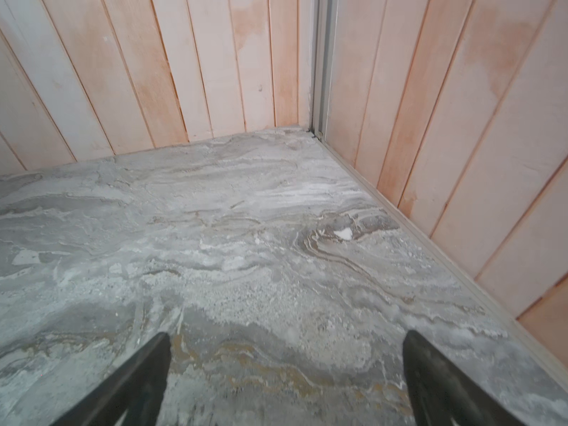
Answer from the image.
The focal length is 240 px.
farther from viewpoint the surface at (445, 52) vs the surface at (404, 332) ... surface at (445, 52)
proximity winner the surface at (4, 212) vs the surface at (344, 129) ... surface at (4, 212)
range offset the surface at (202, 60) behind the surface at (47, 320) (millimetres) ... 209
distance from camera to the surface at (180, 300) (millimetres) ... 225
est. distance the surface at (4, 212) to the surface at (47, 320) (millimetres) ... 227
